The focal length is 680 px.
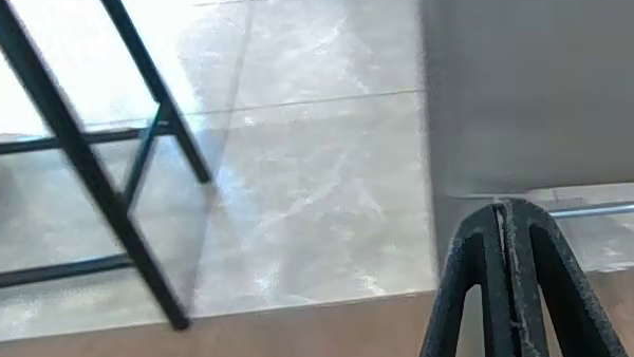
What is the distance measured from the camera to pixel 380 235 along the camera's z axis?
3.642 feet

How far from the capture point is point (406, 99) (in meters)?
1.453

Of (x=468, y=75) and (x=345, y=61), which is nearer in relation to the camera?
(x=468, y=75)

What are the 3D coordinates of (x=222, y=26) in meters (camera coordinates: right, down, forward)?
(-0.228, -0.380, 1.857)

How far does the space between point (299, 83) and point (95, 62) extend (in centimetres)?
53.5

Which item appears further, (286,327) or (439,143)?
(286,327)

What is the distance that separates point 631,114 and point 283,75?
133.3 cm

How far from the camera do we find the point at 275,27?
5.960 feet

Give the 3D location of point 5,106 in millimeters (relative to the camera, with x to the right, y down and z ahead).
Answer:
(-664, -150, 1665)

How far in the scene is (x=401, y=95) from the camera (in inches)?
57.40

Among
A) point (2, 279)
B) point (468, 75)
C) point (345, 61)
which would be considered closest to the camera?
point (468, 75)

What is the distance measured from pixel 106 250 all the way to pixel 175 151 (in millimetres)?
283

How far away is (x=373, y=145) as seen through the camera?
4.350 feet

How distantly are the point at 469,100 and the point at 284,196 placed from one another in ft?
3.095

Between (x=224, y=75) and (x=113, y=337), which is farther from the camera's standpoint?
(x=224, y=75)

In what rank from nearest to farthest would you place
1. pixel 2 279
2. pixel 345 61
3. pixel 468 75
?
pixel 468 75 → pixel 2 279 → pixel 345 61

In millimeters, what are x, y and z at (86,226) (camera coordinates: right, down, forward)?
(-386, 87, 1260)

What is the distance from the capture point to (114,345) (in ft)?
3.346

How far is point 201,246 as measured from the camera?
116.8 cm

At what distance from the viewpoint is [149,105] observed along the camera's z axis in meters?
1.575

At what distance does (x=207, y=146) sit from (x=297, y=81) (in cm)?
28.1

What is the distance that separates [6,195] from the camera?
1.368 m

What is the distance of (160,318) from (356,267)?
0.297m
